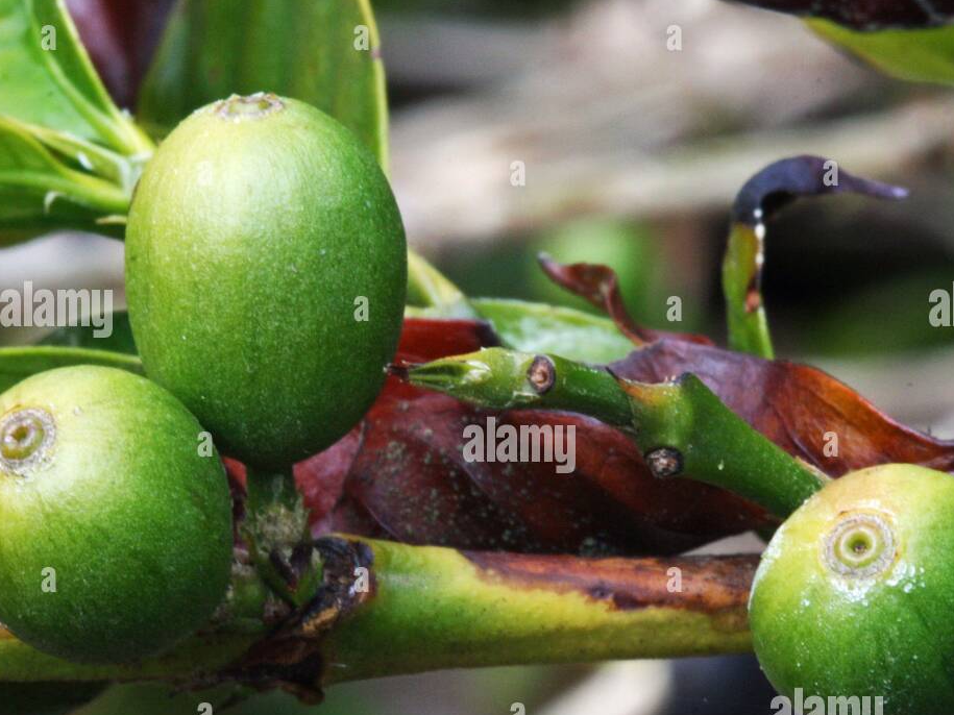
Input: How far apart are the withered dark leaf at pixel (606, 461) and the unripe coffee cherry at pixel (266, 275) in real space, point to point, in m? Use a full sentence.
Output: The actual distance between the withered dark leaf at pixel (606, 461) and the unripe coffee cherry at pixel (266, 275) is close to 0.020 m.
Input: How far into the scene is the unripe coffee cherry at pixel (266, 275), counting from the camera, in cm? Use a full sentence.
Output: Looking through the camera, the unripe coffee cherry at pixel (266, 275) is about 9.3 cm away.
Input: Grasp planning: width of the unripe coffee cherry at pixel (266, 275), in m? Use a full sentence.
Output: The span of the unripe coffee cherry at pixel (266, 275) from edge to edge is 0.011 m.
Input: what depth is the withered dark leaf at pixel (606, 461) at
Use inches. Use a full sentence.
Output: The range from the camera to the withered dark leaf at pixel (606, 461) is 4.1 in.
